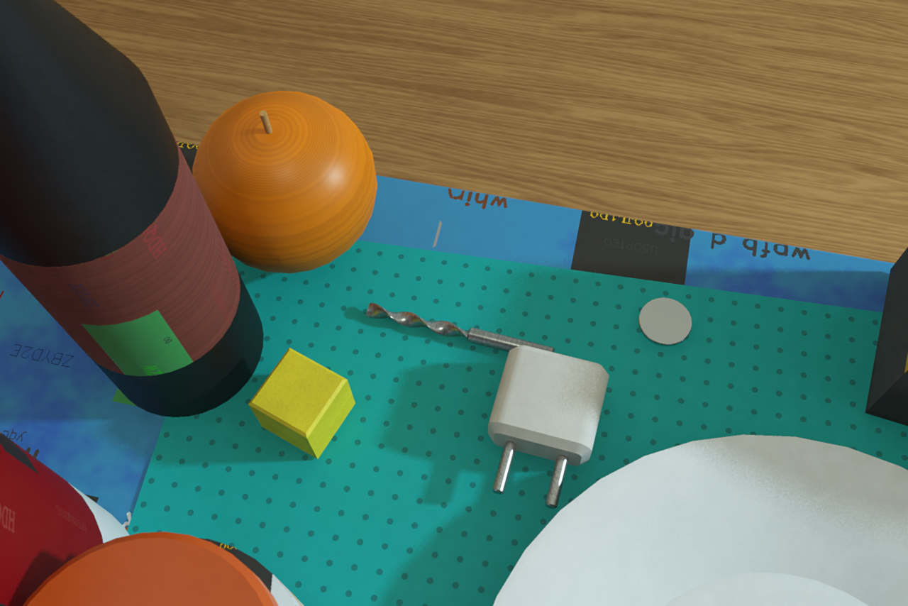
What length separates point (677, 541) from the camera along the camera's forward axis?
32.0cm

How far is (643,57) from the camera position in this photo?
1615mm

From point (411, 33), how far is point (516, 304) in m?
1.370

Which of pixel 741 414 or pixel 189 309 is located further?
pixel 741 414

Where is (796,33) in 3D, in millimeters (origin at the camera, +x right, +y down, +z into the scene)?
(591, -465, 1628)

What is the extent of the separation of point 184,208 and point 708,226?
1.275 m

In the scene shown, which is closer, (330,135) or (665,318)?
(330,135)

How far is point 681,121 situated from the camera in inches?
61.00

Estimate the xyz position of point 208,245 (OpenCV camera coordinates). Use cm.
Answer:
(-7.7, -1.8, 29.7)

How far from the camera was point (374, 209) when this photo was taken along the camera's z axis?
1.305 feet

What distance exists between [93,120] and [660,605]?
231 millimetres

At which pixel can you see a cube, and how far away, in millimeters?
(303, 402), 330 millimeters

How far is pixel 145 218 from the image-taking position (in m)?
0.257

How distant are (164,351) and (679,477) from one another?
17.8cm

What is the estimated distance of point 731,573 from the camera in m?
0.320

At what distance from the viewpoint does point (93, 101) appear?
228 mm

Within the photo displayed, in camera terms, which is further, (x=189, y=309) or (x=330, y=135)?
(x=330, y=135)

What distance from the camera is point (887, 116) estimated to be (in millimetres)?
1542
